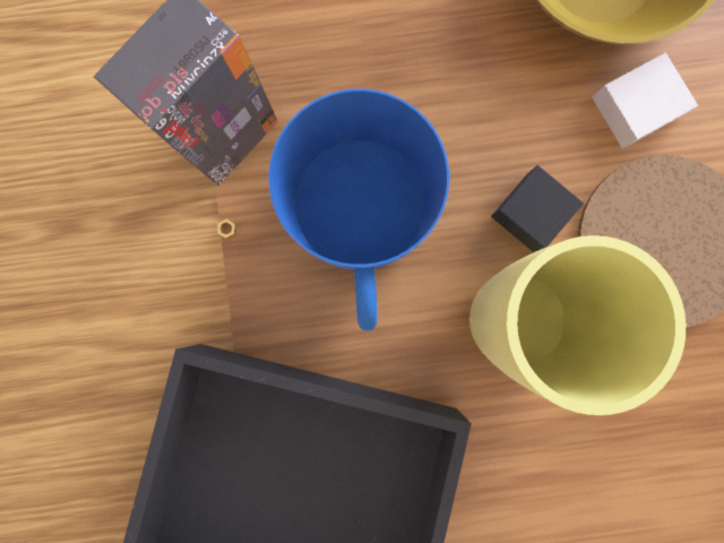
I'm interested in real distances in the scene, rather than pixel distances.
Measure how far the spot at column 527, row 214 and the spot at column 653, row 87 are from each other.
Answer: about 10.2 cm
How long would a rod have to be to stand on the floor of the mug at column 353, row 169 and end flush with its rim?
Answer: about 6.4 cm
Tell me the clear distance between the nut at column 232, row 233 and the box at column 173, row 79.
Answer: about 2.1 cm
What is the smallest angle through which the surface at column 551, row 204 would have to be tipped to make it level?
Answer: about 0 deg
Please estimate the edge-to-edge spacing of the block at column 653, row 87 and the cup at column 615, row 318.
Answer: about 8.8 cm
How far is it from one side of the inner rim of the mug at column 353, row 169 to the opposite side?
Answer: about 8.1 cm
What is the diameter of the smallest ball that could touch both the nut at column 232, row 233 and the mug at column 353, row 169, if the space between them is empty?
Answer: about 3.5 cm
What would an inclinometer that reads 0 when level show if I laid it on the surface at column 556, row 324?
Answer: about 0 deg
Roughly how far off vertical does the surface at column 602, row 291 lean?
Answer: about 3 deg
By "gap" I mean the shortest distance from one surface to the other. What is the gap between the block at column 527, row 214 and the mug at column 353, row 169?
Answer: about 3.7 cm
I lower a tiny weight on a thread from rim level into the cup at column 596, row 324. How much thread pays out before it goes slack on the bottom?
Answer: about 10.1 cm
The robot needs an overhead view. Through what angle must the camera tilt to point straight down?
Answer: about 4 deg
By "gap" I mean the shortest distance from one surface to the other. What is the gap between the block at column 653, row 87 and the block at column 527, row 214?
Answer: about 4.8 cm
